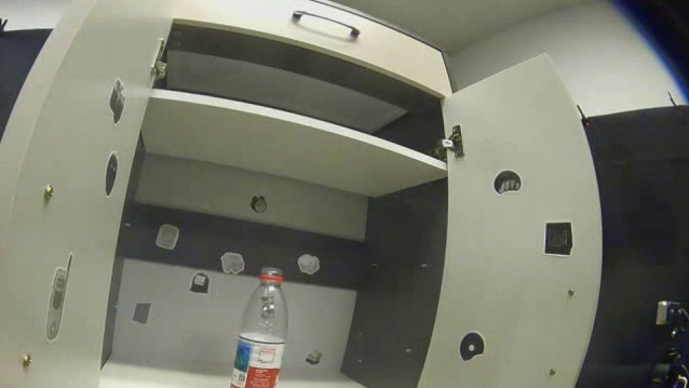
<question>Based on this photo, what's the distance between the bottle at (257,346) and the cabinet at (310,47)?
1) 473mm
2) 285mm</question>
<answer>1</answer>
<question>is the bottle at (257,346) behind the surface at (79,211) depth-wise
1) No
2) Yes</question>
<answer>2</answer>
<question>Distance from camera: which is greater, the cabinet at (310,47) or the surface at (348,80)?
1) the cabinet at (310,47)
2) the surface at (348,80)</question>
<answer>2</answer>
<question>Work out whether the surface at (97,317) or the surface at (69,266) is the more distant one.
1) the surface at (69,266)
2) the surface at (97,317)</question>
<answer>2</answer>
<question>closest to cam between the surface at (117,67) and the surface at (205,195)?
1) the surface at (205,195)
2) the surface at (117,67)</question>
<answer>2</answer>
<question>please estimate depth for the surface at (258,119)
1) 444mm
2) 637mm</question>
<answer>1</answer>
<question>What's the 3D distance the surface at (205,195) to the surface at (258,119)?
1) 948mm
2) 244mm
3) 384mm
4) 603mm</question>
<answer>2</answer>
